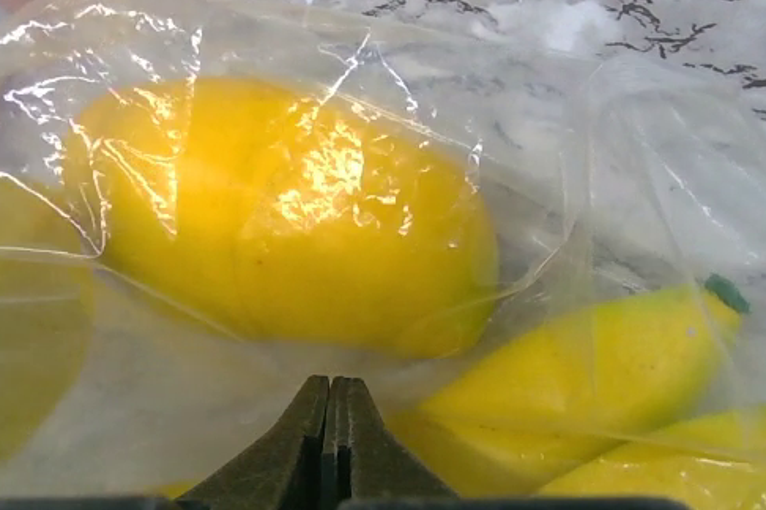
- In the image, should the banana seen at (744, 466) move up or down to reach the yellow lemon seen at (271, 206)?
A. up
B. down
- A.
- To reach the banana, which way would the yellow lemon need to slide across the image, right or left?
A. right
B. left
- A.
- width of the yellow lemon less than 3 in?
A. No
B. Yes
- B.
